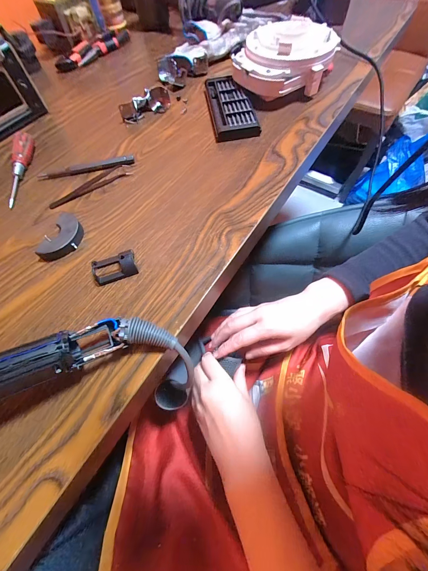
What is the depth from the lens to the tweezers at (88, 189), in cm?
34.1
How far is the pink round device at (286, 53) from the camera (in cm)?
40.5
